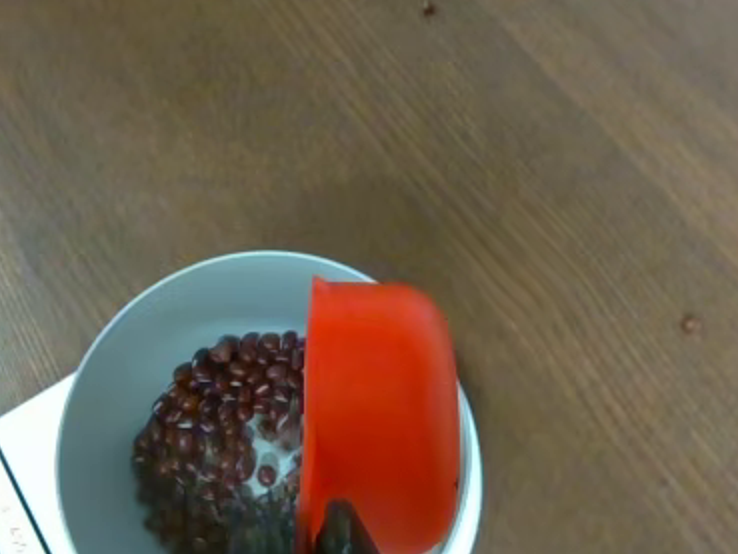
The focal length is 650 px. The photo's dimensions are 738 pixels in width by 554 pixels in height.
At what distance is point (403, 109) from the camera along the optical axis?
13.39 inches

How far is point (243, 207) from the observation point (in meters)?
0.311

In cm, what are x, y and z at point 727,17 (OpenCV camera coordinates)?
(19.6, -14.3, 37.6)

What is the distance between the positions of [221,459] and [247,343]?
0.136 ft

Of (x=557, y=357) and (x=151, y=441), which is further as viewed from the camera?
(x=557, y=357)

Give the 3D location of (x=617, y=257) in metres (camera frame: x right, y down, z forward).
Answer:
(0.114, -0.009, 0.312)

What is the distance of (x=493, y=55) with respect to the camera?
1.172ft

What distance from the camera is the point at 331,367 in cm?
11.8

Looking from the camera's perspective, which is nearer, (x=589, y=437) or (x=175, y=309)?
(x=175, y=309)

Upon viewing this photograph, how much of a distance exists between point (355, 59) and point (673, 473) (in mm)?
250

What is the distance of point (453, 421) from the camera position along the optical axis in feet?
0.402

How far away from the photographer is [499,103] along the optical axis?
344 millimetres

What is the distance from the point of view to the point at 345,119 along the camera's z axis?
0.335 m

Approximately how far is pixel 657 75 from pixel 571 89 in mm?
48

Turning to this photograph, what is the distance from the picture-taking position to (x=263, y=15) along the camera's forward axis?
361 millimetres

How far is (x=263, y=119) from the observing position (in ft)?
1.091

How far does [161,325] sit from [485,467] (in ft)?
0.473

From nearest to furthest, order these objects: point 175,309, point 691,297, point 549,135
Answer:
point 175,309 < point 691,297 < point 549,135

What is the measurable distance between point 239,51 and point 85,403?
0.228 meters

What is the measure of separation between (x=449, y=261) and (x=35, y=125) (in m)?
0.222

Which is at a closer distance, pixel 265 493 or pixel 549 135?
pixel 265 493

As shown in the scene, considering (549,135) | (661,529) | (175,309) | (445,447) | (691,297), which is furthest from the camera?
(549,135)

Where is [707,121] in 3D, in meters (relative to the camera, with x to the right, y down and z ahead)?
(0.171, -0.079, 0.347)
